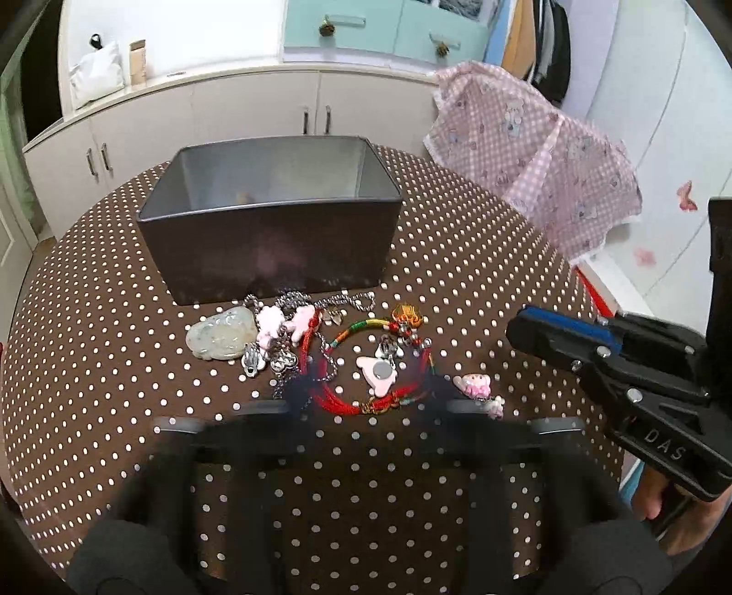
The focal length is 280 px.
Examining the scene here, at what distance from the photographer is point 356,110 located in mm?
764

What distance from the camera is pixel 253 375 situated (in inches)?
5.03

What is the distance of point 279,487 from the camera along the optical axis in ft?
0.318

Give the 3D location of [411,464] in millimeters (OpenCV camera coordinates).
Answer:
(21, 86, 113)

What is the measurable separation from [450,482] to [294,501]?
0.242ft

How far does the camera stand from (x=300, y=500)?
94mm

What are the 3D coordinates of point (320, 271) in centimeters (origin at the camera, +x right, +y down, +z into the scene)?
(-2.6, -0.7, 16.0)

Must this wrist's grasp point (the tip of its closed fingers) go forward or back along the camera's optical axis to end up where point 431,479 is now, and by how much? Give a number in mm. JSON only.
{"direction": "back", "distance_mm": 22}

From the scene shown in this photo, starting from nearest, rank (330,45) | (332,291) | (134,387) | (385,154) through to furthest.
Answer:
(134,387) < (332,291) < (385,154) < (330,45)

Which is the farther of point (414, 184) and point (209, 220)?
point (414, 184)

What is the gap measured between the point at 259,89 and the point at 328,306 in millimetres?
766

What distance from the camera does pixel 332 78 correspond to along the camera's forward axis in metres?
0.661

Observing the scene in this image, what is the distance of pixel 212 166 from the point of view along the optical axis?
0.568 ft

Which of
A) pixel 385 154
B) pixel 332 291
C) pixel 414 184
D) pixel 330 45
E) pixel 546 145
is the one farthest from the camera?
pixel 330 45

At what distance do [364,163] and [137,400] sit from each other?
0.698 feet

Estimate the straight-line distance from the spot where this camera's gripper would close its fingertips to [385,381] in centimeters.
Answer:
2.1

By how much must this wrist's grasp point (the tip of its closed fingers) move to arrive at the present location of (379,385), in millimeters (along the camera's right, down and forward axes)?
(7, 17, 7)

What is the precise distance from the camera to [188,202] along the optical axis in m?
0.177

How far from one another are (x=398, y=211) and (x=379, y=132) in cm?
83.8

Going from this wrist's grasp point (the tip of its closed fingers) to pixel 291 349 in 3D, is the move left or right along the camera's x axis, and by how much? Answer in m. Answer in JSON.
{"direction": "left", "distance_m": 0.039}

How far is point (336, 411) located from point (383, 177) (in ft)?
0.435

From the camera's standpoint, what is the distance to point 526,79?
30.39 inches

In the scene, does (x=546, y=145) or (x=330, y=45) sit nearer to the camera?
(x=546, y=145)

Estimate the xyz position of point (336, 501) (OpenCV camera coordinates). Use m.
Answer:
(-0.014, 0.096, 0.097)

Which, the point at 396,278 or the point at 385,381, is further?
the point at 396,278

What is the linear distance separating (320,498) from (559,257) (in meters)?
0.291

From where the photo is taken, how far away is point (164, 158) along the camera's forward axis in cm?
64.0
